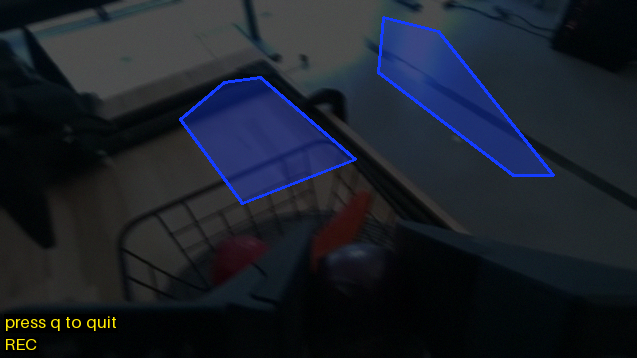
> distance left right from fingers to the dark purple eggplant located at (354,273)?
Left by 0.1 inches.
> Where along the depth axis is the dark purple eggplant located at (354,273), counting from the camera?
3.4 inches.
